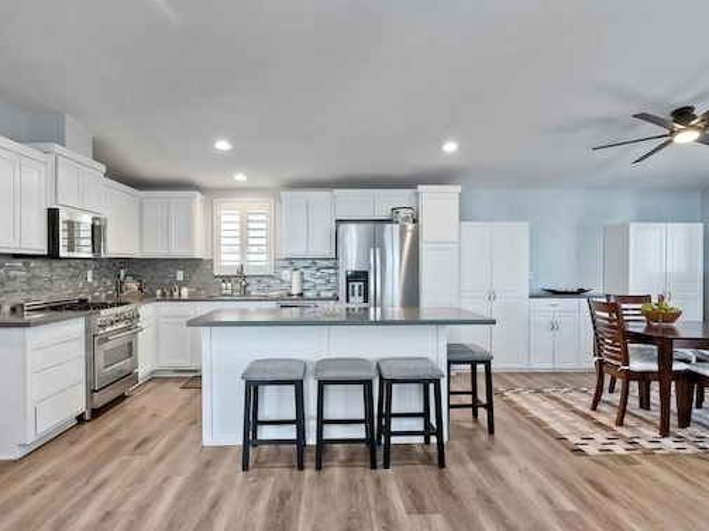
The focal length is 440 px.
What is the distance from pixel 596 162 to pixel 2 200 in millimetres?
5731

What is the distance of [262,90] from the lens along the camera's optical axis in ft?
11.5

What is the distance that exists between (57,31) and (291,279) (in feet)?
12.1

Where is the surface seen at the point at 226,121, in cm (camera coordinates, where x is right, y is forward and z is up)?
(-119, 399, 133)

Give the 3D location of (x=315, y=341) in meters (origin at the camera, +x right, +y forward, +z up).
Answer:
(-0.29, 3.14, -0.55)

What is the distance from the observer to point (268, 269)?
5.66 m

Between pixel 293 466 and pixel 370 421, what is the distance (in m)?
0.57

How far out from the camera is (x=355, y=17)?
8.93 ft

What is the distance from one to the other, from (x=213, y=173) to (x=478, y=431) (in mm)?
4007

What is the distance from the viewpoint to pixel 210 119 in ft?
12.9

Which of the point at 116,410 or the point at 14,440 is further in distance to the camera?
the point at 116,410

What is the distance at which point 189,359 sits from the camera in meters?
5.03

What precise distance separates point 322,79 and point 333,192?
2.11m

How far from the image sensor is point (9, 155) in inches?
118

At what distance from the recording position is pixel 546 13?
2780mm

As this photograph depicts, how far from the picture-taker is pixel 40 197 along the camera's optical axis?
10.9 feet

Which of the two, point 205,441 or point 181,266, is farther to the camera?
point 181,266

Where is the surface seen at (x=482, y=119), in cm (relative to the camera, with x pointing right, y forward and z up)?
(117, 409, 135)

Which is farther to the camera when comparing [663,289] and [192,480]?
[663,289]

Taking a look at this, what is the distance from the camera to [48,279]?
3.97 meters

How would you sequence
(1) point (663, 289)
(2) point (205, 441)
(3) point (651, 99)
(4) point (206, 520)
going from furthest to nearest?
(1) point (663, 289) → (3) point (651, 99) → (2) point (205, 441) → (4) point (206, 520)

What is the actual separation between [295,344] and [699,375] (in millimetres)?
3143

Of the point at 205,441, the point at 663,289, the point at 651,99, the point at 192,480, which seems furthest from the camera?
the point at 663,289
